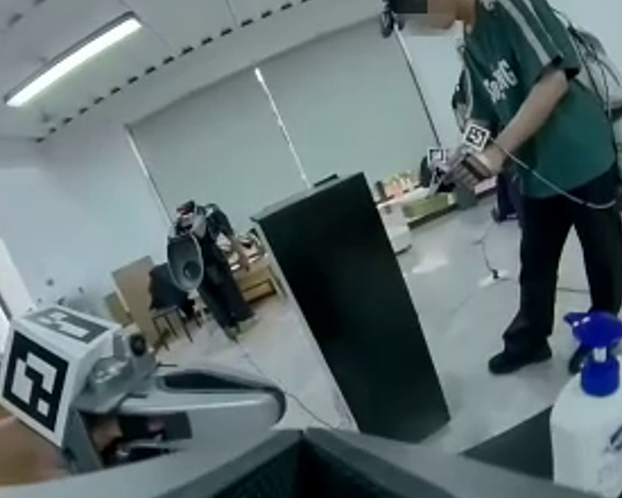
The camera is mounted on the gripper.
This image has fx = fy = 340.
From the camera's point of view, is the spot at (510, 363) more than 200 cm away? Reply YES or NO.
NO

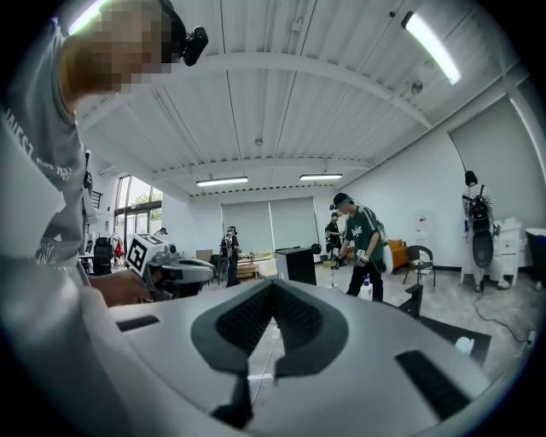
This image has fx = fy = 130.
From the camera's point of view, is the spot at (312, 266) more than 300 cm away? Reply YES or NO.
NO

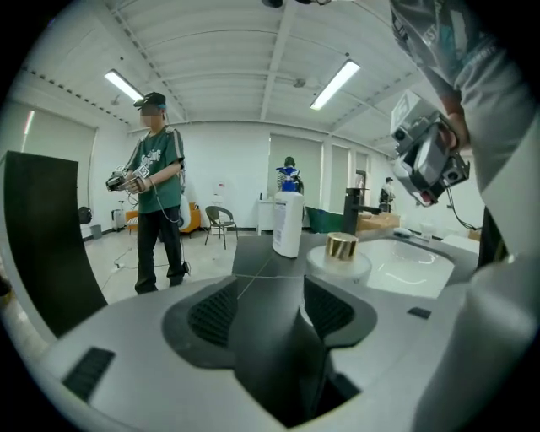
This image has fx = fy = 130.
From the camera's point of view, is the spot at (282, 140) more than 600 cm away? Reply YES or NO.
NO

